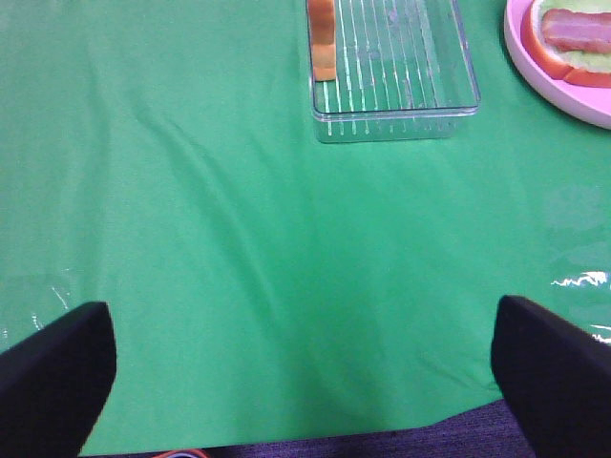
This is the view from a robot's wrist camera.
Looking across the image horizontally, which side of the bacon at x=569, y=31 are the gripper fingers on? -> left
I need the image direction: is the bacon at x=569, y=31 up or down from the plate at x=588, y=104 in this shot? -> up
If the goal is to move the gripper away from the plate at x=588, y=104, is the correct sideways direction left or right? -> left
